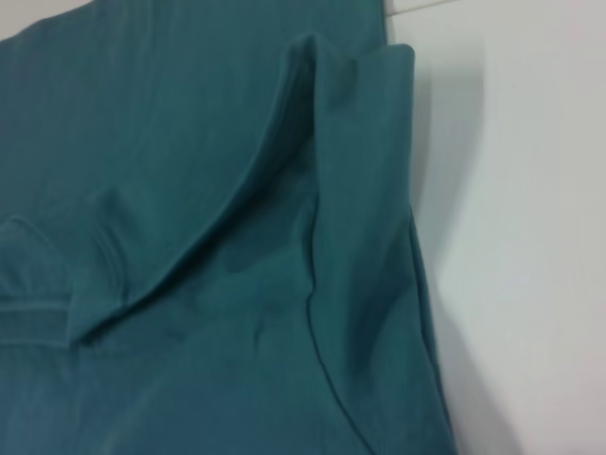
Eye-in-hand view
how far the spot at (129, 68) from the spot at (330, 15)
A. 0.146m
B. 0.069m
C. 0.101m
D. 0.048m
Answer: A.
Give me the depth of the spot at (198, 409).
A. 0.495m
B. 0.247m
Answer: B.
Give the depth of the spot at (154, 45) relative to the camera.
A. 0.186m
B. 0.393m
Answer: B.
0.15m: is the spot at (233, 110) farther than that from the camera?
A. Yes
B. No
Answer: A.
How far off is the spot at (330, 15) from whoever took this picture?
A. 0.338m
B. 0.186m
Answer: A.
